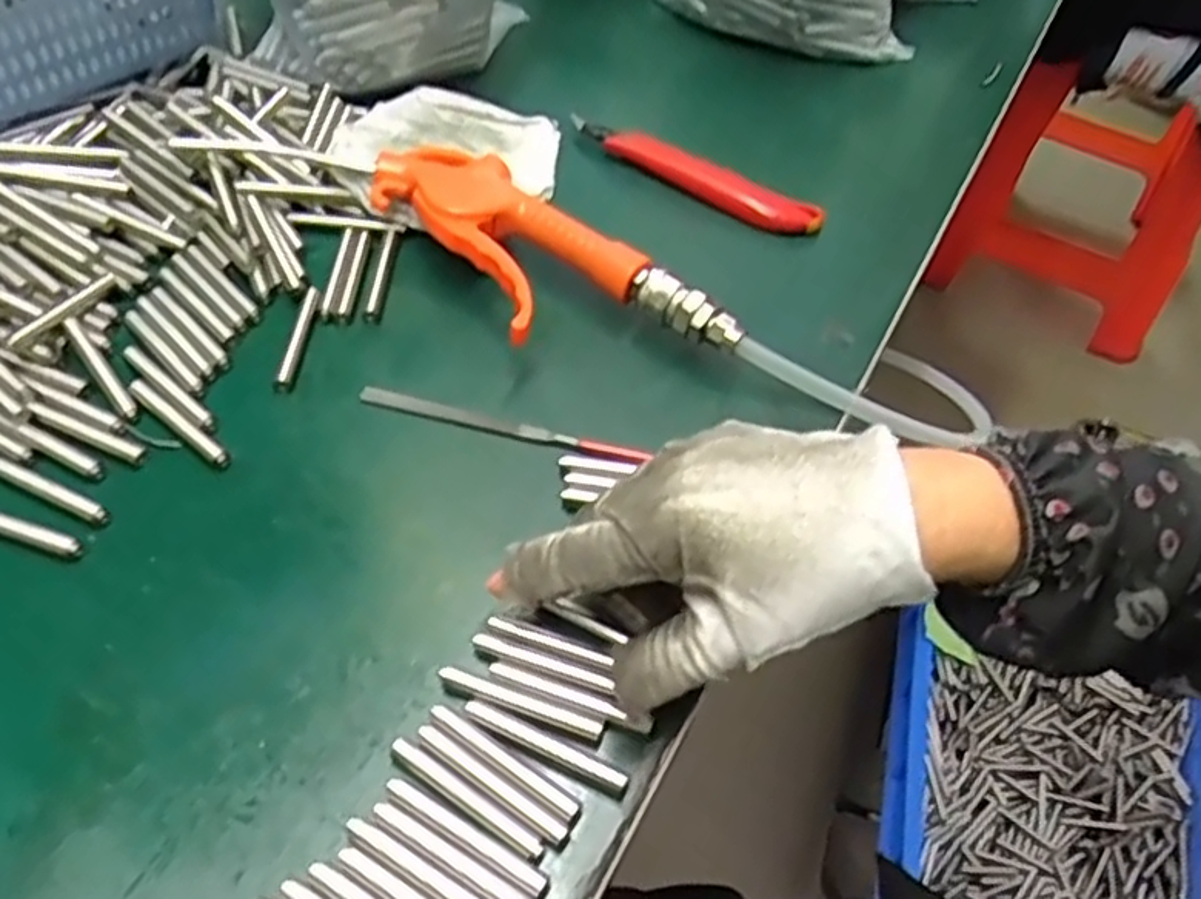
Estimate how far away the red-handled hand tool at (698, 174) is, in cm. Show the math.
Opposite edges: (574, 125), (820, 230)
Actual size across the view ≈ 14.0 cm
Apparent size = sqrt((820 - 574)^2 + (230 - 125)^2) = 267 px
Focal length ≈ 930 px
Depth = focal length * actual size / apparent size = 930 * 14.0 / 267 = 48.8 cm
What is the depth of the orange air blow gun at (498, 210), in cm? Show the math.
Opposite edges: (423, 147), (733, 349)
Actual size across the view ≈ 16.7 cm
Apparent size = sqrt((733 - 423)^2 + (349 - 147)^2) = 370 px
Depth = focal length * actual size / apparent size = 930 * 16.7 / 370 = 42.0 cm
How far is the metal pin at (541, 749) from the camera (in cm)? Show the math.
Opposite edges: (466, 704), (627, 790)
Actual size across the view ≈ 6.0 cm
Apparent size = sqrt((627 - 466)^2 + (790 - 704)^2) = 183 px
Depth = focal length * actual size / apparent size = 930 * 6.0 / 183 = 30.5 cm
